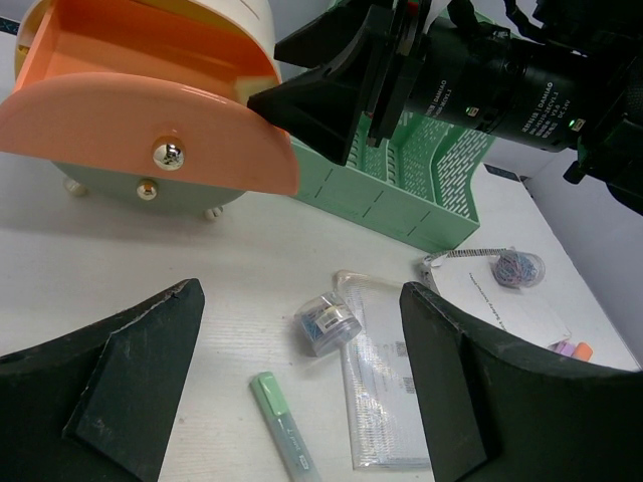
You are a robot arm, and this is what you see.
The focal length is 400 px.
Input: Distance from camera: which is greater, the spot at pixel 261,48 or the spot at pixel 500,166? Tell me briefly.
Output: The spot at pixel 500,166 is the more distant one.
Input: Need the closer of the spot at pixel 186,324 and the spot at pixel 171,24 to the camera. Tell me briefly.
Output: Pretty sure it's the spot at pixel 186,324.
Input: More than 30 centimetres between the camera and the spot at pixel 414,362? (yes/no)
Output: no
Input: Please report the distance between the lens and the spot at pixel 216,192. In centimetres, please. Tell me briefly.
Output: Roughly 45.1 centimetres from the viewpoint.
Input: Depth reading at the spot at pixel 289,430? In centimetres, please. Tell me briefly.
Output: Its depth is about 37.2 centimetres.
